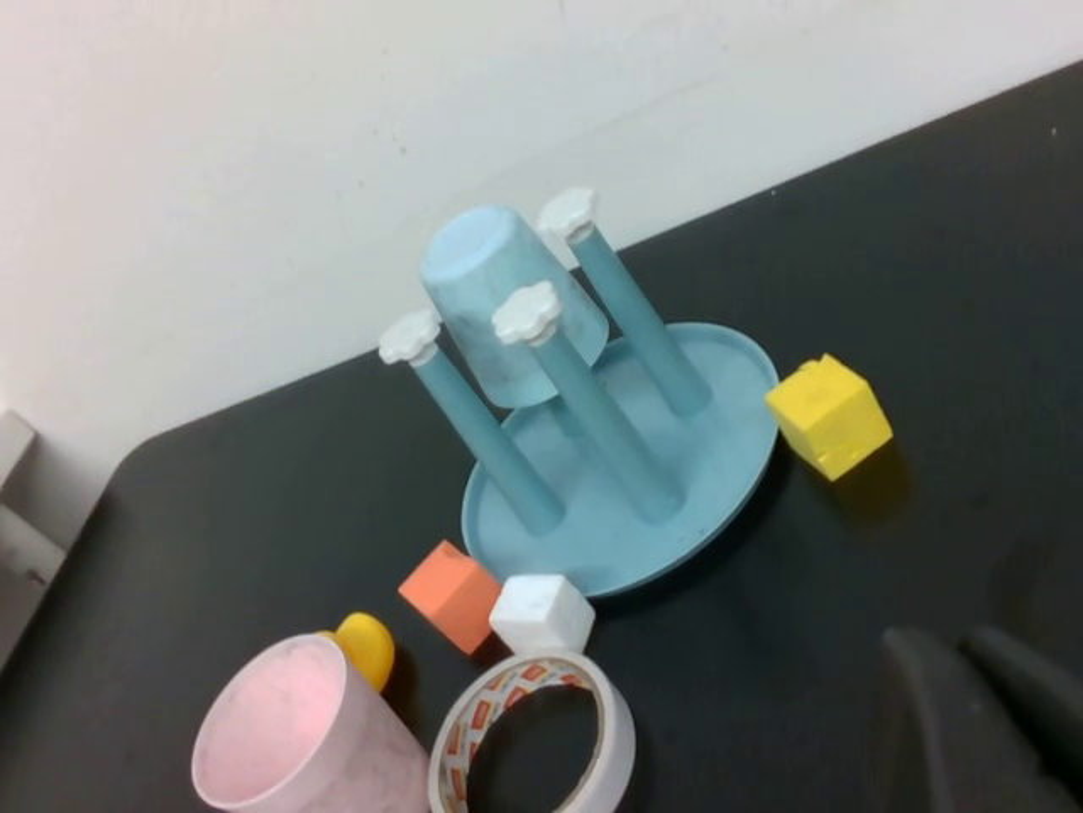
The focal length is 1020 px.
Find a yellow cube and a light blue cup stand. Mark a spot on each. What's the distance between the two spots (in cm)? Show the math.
Yellow cube: at (824, 407), depth ~ 38.4 cm
Light blue cup stand: at (633, 447), depth ~ 40.7 cm
Offset in the image plane ~ 7.1 cm
Depth offset = 40.7 - 38.4 = 2.3 cm
Distance = sqrt(offset in the image plane**2 + depth offset**2) = sqrt(7.1**2 + 2.3**2) = 7.5 cm
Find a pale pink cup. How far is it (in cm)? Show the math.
Position in the image: (298, 737)
Edge pixels: (203, 724), (401, 724)
Apparent size = 401 - 203 = 198 px
Real size ~ 7.0 cm
Depth = focal length * real size / apparent size = 1020 * 7.0 / 198 = 36.1 cm
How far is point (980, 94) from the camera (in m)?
0.506
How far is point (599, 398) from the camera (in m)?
0.395
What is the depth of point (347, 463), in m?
0.596
